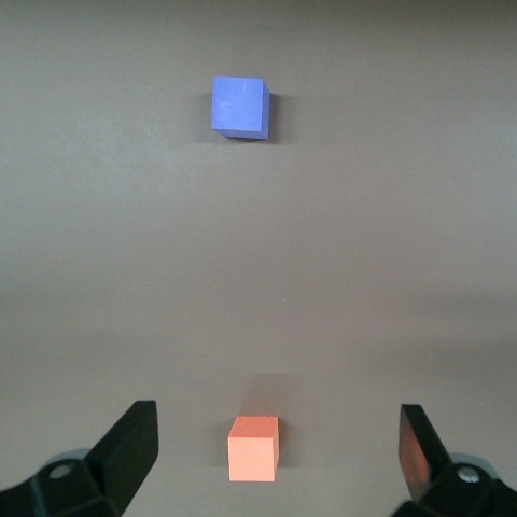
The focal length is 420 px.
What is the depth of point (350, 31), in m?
0.526
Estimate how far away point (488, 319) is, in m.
0.570
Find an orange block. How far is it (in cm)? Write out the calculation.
Pixel: (253, 447)
Endpoints: (253, 416), (253, 481)
Size in the image = 481 − 416 = 65 px
Real size ≈ 8.4 cm
Depth = focal length × real size / size in the image = 420 × 8.4 / 65 = 54.3 cm
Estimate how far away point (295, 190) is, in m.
0.555
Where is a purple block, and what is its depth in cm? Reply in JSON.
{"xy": [241, 107], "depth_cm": 48.7}
